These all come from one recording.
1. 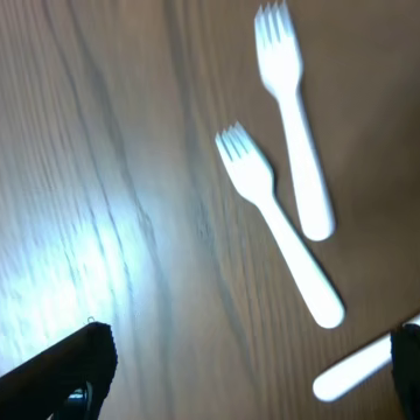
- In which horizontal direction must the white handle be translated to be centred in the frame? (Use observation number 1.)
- left
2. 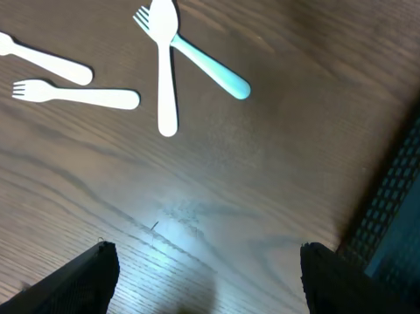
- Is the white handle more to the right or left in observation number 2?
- left
